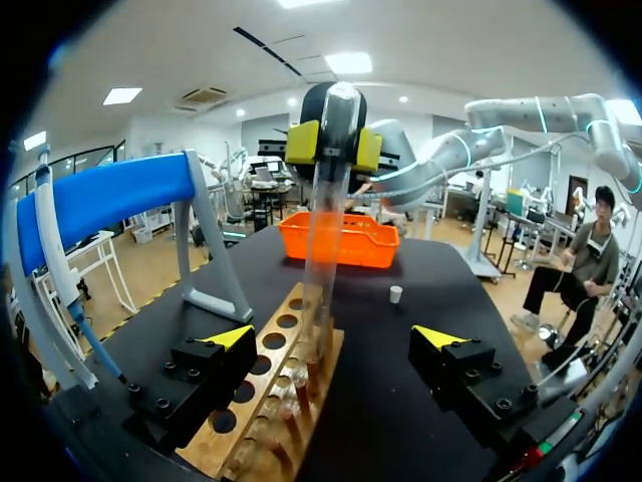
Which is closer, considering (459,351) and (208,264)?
(459,351)

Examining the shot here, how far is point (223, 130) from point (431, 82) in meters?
5.24

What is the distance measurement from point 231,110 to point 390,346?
551.5 centimetres

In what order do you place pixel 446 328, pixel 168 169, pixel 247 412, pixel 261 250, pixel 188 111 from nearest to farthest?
pixel 247 412
pixel 168 169
pixel 446 328
pixel 261 250
pixel 188 111

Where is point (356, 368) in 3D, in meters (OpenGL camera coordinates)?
(0.032, -0.149, -0.243)

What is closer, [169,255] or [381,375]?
[381,375]

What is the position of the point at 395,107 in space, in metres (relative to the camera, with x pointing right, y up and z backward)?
(1.507, 3.366, -4.014)

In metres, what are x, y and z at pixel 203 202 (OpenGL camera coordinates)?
(-0.178, 0.068, -0.252)

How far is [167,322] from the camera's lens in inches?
11.01

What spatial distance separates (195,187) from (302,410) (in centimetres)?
29.9

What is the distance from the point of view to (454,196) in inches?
174.60

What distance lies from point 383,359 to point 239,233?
2598 mm

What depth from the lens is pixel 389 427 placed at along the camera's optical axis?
0.528 ft

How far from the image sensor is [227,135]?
4878 mm

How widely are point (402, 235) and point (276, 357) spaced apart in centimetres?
232.4

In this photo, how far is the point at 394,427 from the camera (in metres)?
0.16

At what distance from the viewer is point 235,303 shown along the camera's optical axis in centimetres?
30.3

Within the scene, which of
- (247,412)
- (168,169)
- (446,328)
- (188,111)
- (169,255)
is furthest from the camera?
(188,111)

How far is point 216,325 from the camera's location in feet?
0.97

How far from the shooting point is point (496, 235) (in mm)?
3449

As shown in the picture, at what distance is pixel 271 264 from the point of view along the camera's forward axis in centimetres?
50.6

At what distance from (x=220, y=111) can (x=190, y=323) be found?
5347 mm

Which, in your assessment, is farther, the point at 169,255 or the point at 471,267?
the point at 169,255
